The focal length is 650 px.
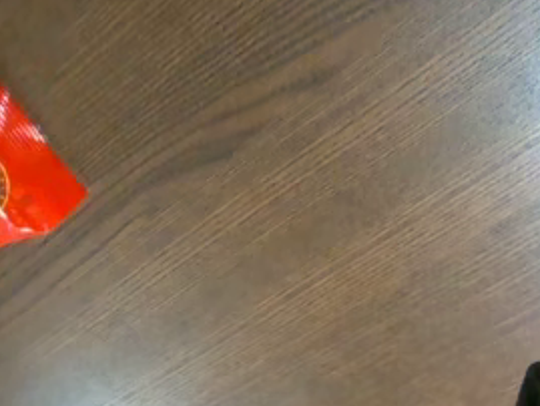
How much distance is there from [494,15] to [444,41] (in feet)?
0.065

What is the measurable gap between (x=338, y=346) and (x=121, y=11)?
0.185 metres

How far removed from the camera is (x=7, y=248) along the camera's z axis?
11.71 inches

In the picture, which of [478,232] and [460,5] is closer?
[460,5]

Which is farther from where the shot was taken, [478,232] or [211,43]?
[478,232]

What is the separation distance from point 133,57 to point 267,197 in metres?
0.083

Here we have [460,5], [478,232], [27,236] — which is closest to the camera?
[460,5]

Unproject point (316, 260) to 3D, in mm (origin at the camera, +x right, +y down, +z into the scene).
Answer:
(20, 25, 300)

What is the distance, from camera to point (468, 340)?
0.320 m

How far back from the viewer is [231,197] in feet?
0.936

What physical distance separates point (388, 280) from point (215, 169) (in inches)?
3.70

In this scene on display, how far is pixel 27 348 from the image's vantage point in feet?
1.064

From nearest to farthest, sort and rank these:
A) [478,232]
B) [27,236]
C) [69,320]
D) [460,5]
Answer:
[460,5], [27,236], [478,232], [69,320]

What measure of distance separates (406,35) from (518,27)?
0.041 metres

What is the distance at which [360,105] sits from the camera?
266mm

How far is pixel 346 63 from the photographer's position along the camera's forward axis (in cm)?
25.9

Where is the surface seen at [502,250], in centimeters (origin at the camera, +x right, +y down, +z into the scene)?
(10.0, 2.0, 29.7)

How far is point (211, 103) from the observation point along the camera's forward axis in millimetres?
266

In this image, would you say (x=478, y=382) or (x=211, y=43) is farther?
(x=478, y=382)

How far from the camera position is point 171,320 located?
316 mm

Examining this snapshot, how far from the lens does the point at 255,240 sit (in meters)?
0.295

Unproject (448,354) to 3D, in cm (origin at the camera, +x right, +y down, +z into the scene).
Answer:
(8.3, 7.1, 32.4)

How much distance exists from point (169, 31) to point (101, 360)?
0.172 m
